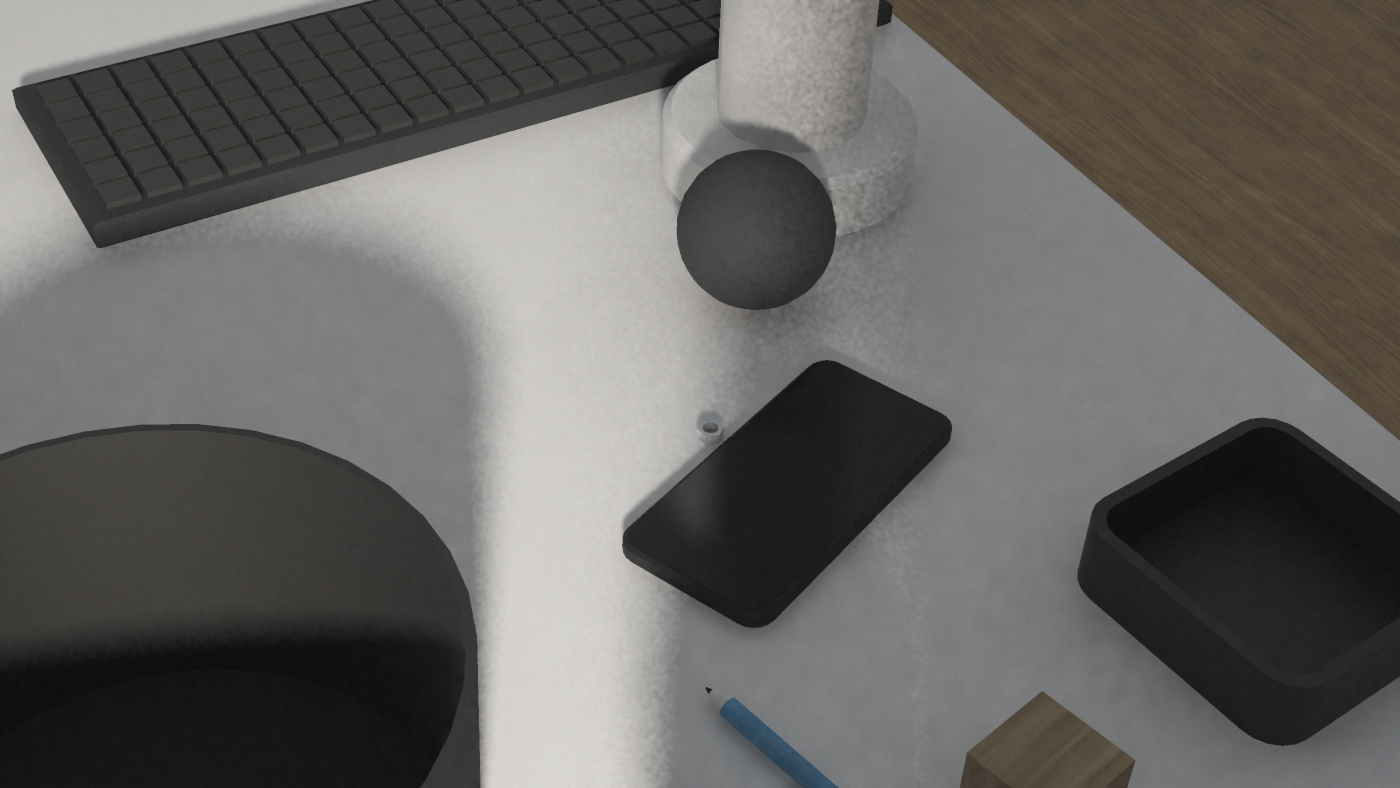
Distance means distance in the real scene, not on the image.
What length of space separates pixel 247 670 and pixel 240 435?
0.111 meters

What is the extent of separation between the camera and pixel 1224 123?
2.387m

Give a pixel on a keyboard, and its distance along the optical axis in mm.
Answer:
(343, 98), 922 mm

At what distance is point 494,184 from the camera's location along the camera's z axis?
90.2cm

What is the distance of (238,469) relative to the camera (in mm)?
605

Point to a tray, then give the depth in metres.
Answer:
(1259, 573), 0.722 metres

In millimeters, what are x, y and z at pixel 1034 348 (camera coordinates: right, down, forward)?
(145, -20, 824)

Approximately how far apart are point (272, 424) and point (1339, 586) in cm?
42.3

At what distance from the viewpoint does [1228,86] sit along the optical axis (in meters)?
2.454

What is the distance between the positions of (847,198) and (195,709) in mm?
374

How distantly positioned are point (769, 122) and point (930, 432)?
177mm

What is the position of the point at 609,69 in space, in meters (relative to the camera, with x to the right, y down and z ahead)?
(-0.046, -0.163, 0.955)

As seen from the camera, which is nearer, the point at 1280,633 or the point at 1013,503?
the point at 1280,633

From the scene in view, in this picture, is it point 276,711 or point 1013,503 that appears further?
point 1013,503

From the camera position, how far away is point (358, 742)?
2.118ft

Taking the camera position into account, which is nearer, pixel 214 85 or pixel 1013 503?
pixel 1013 503

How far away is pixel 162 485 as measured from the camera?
24.05 inches

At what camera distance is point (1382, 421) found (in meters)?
1.968

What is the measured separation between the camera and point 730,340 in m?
0.820
